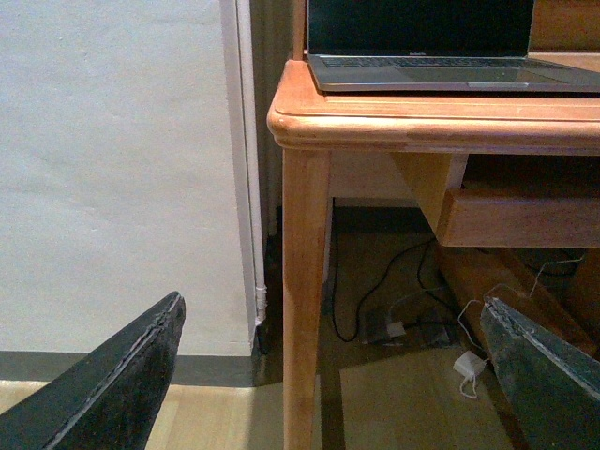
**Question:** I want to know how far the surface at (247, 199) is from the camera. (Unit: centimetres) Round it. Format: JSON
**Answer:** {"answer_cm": 71}

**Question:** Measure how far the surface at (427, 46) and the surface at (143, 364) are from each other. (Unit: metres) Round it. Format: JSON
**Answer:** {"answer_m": 0.56}

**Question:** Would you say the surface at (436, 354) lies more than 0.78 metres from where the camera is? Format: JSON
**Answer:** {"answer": true}

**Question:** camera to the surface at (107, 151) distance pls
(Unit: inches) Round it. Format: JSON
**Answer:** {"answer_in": 24}

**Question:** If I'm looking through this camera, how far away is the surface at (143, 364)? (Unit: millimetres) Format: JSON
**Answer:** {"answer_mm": 78}

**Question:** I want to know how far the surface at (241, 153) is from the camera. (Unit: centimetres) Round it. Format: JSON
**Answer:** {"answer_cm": 65}

